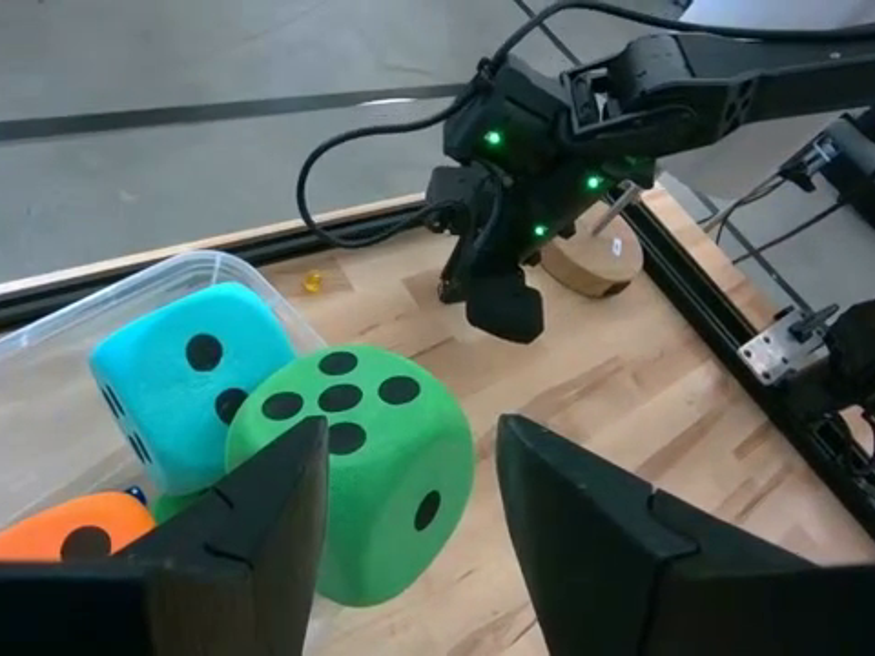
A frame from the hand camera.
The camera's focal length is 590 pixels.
Would the gripper fingertips undershoot the bright green die at (401, 438) given a forward move of 4.4 cm?
A: No
B: Yes

B

Hey, the place where the orange die at (90, 527) is: how would the bright green die at (401, 438) have to move to get there, in the camera's left/right, up/down and forward/back?
A: left: 12 cm, down: 4 cm, forward: 1 cm
B: right: 12 cm, up: 4 cm, forward: 1 cm
C: right: 12 cm, down: 4 cm, forward: 1 cm
D: left: 12 cm, up: 4 cm, forward: 1 cm

A

